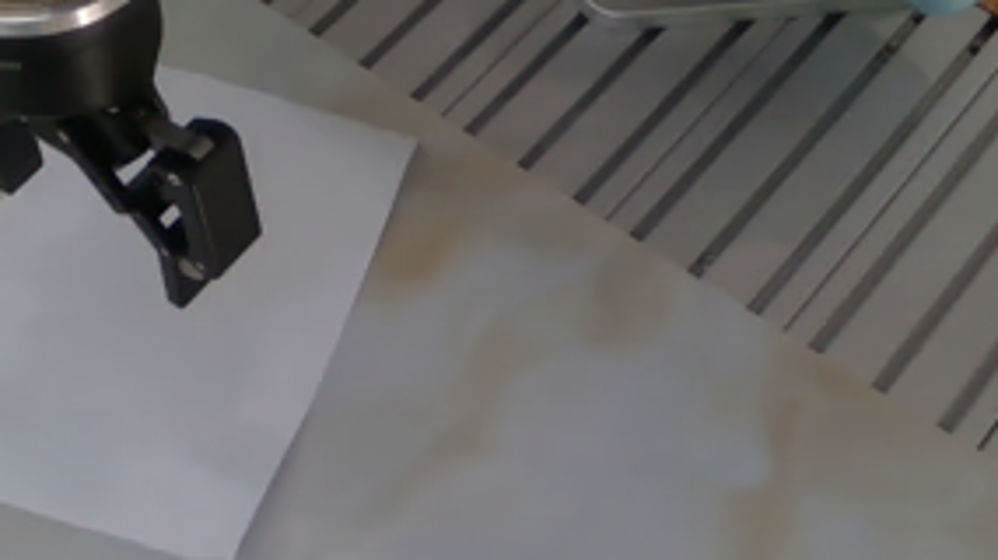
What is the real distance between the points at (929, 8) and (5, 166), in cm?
53.2
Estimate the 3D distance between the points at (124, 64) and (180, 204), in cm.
5.2
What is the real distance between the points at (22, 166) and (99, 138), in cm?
10.7
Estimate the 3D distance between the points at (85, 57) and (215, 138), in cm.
5.4
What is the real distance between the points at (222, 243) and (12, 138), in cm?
11.7
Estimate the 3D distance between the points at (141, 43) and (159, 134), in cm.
3.2
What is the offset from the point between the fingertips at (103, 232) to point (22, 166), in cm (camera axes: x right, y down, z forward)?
-3.4, -2.8, 0.6
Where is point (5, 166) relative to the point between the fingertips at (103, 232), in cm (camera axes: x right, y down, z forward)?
-3.9, -2.6, -0.4
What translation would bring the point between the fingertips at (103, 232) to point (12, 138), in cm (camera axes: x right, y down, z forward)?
-3.4, -3.7, -1.0
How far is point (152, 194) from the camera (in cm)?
58.2
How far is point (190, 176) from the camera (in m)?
0.542
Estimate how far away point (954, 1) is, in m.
0.893
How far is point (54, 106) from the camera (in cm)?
52.9
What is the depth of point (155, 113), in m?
0.555
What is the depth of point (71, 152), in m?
0.564
